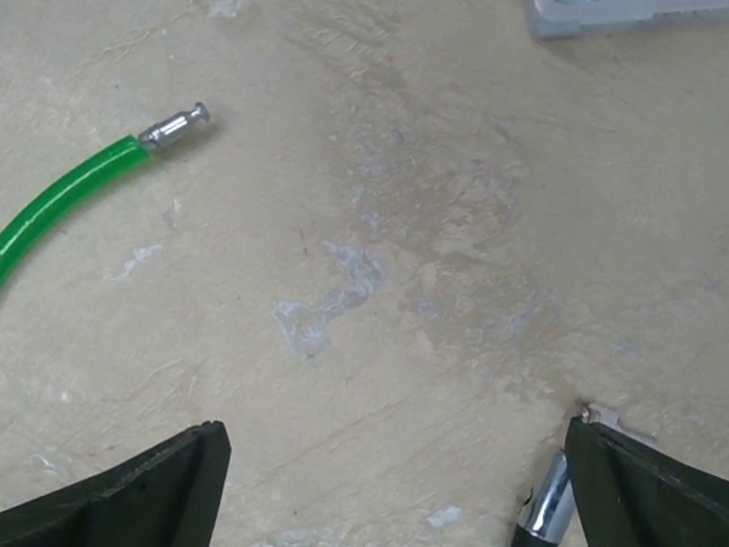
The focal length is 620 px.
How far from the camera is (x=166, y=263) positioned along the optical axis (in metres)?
0.292

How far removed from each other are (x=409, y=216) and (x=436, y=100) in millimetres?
57

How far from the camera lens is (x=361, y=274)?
0.291 metres

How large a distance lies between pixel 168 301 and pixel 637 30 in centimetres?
25.8

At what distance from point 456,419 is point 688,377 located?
11.6 centimetres

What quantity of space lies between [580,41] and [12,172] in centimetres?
27.3

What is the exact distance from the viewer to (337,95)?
0.292m

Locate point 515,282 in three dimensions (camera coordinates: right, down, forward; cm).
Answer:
(7.2, 0.4, 29.1)

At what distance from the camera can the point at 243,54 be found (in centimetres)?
29.3

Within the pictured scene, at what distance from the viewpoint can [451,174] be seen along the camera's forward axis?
0.292 m

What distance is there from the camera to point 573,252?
0.954 ft

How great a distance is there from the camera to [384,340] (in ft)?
0.955

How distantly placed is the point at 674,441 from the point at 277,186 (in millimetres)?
228

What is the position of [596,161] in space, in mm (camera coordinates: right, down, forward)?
(112, -54, 291)

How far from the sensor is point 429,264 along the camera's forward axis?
29.1 cm

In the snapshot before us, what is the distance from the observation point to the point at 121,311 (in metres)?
0.292

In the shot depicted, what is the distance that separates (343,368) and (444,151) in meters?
0.113

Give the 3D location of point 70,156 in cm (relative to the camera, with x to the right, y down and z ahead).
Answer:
(-13.5, -5.3, 29.3)
